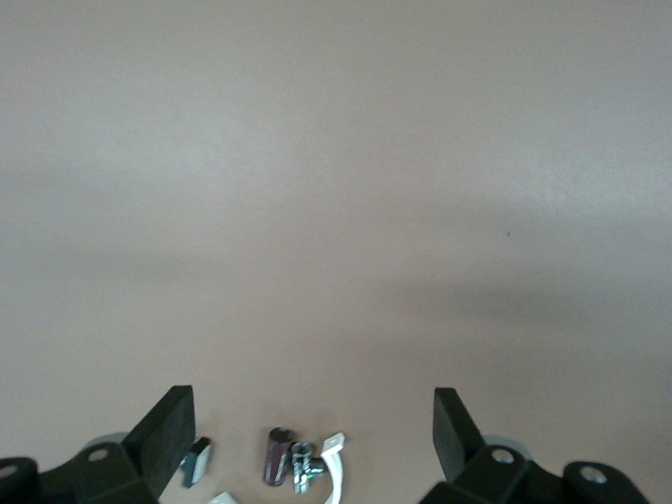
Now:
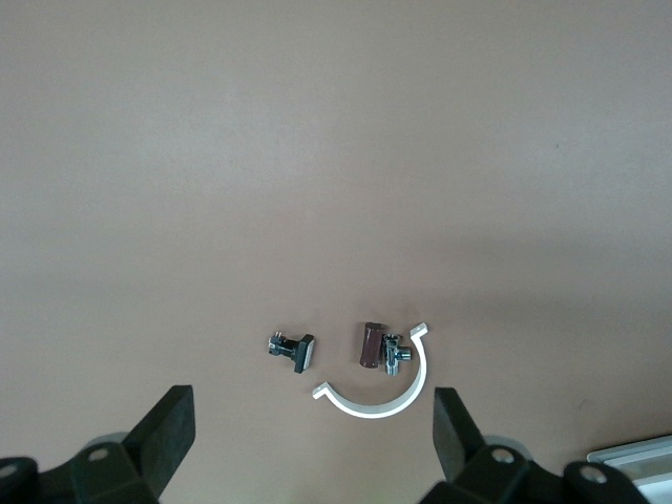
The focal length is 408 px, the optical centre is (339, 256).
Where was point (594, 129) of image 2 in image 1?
[556, 218]
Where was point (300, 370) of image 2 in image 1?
[189, 484]
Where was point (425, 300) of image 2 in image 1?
[344, 407]
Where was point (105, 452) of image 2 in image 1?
on the gripper
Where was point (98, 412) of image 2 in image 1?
out of view
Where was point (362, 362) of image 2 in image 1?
[265, 479]
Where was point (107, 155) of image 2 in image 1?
out of view
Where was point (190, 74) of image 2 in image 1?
[59, 119]
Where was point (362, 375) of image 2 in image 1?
[266, 488]
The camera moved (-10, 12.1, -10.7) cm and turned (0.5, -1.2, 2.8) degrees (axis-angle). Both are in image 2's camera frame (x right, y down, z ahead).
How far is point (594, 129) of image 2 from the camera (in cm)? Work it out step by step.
Same point in image 1: (556, 218)
Lens distortion: small
With the camera's turn undone = (556, 218) rotated by (-0.5, 1.2, -2.8) degrees = (565, 210)
Disparity in y = 210 - 129 = 81 px
Pixels from centre = 210 - 256 = -46 px
Depth = (focal length * move down - pixels from centre * move ahead) / disparity = (408 * 12.1 - (-46) * (-10.7)) / 81 = (4936.8 - 492.2) / 81 = 4444.6 / 81 = 54.9 cm
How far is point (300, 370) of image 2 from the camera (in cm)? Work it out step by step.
Same point in image 1: (189, 484)
Lens distortion: small
With the camera's turn undone = (189, 484) rotated by (-0.5, 1.2, -2.8) degrees = (209, 494)
Disparity in y = 494 - 370 = 124 px
Pixels from centre = 494 - 256 = 238 px
Depth = (focal length * move down - pixels from centre * move ahead) / disparity = (408 * 12.1 - 238 * (-10.7)) / 124 = (4936.8 - (-2546.6)) / 124 = 7483.4 / 124 = 60.3 cm
